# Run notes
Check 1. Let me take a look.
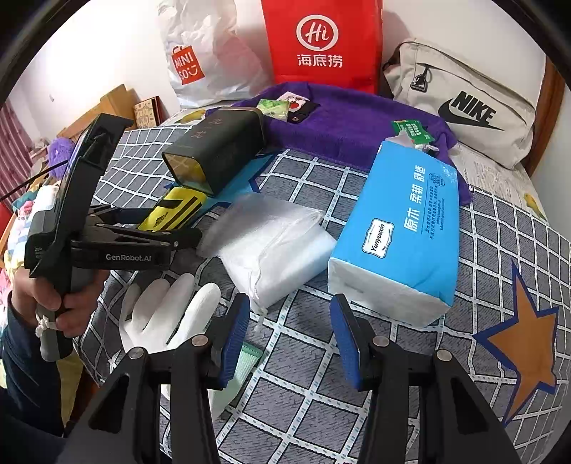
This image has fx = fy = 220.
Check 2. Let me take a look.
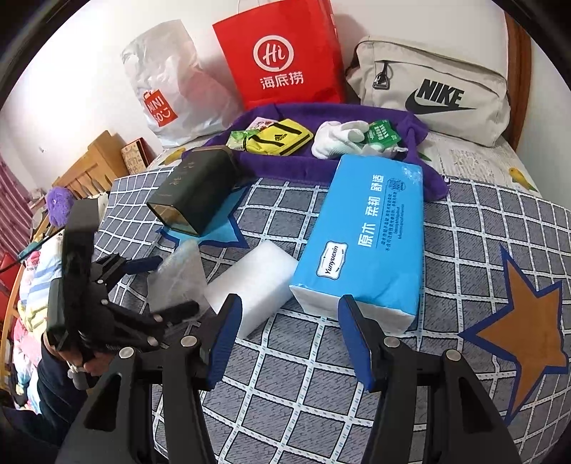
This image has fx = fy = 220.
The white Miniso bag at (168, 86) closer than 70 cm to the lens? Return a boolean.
true
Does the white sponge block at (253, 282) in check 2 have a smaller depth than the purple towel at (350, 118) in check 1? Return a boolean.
true
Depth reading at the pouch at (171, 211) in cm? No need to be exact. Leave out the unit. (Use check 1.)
20
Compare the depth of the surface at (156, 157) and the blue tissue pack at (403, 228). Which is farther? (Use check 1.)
surface at (156, 157)
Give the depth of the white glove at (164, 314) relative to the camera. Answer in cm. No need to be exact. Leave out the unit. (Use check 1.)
15
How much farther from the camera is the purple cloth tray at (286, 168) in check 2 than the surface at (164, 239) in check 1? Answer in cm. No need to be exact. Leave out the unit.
12
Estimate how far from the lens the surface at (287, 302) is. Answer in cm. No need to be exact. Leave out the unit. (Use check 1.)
17
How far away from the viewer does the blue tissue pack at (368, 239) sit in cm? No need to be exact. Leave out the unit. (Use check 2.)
15
